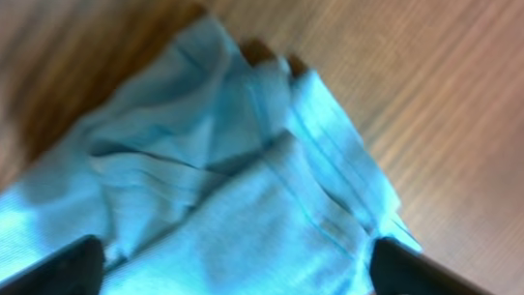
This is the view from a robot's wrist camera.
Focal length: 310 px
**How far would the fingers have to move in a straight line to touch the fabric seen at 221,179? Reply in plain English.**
Straight-line range from the fingertips to the fabric seen at 221,179: 3.9 centimetres.

